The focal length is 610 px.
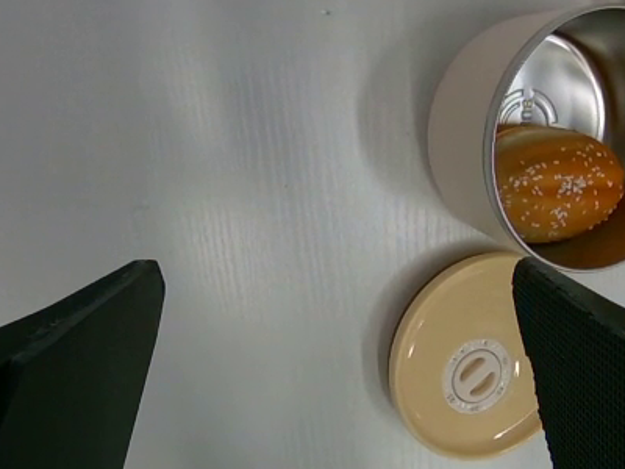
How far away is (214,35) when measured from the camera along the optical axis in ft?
0.837

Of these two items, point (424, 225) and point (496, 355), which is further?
point (496, 355)

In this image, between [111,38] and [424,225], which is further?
[424,225]

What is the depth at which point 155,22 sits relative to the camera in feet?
0.811

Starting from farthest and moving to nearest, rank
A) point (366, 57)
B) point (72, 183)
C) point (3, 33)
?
point (366, 57), point (72, 183), point (3, 33)

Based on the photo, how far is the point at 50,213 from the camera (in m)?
0.256

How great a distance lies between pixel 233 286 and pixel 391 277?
8.0 centimetres

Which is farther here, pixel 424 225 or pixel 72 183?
pixel 424 225

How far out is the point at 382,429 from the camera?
1.090ft

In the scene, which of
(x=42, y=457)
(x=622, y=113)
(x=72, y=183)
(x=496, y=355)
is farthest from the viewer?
(x=496, y=355)

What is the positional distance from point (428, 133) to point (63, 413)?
22.6 cm

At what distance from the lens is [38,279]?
0.261 m

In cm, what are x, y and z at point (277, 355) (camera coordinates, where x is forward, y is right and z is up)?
(30.3, -1.7, -5.9)

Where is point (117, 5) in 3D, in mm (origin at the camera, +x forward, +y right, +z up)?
(242, -78, 92)

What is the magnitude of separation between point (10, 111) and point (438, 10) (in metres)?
0.192

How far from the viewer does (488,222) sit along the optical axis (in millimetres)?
262

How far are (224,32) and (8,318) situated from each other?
15.2cm

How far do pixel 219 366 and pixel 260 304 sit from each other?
3.6cm

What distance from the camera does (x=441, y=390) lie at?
1.060 feet

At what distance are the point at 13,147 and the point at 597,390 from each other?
0.229 meters

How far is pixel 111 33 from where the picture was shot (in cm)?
24.4

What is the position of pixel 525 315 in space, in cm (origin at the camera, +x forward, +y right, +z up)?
(14.2, 5.0, -1.9)

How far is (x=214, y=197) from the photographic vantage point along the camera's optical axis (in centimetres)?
27.4
